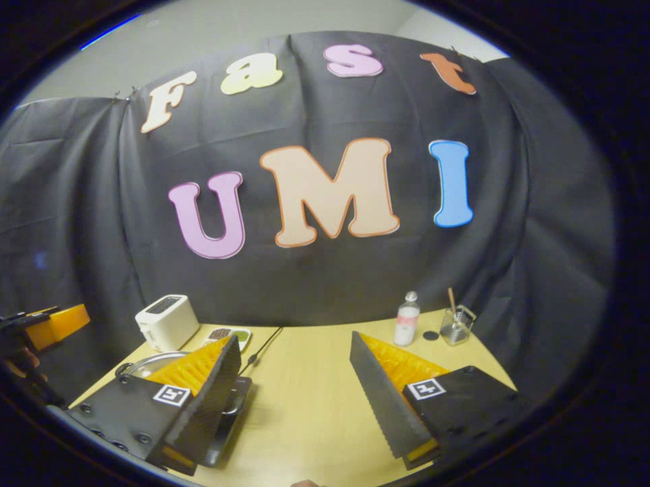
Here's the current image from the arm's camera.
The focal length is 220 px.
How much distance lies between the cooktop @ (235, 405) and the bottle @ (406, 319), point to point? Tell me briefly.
About 48.8 centimetres, straight-line.
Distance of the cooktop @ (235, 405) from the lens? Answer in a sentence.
The camera is 30.5 centimetres from the cooktop @ (235, 405).
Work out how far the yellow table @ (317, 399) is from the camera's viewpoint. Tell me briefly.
Looks like 38.6 centimetres.
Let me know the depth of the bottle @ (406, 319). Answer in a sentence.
The depth is 53.7 centimetres.
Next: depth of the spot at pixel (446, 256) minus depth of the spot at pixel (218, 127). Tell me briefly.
13.3 centimetres, approximately.
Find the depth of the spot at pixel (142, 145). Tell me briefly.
Roughly 46.0 centimetres.
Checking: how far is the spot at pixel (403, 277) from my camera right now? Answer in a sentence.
I'd estimate 67.5 centimetres.
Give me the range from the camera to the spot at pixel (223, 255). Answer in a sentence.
Its depth is about 62.2 centimetres.
